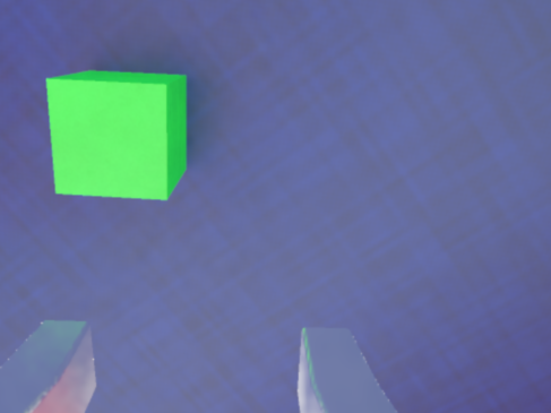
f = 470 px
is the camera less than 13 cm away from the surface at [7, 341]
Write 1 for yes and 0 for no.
0
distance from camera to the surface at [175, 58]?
18.6 cm
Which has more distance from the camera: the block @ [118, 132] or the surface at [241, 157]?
The surface at [241, 157]
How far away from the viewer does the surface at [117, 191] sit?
16.3 cm
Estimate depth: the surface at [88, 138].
15.6 cm
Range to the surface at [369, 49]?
18.6 cm
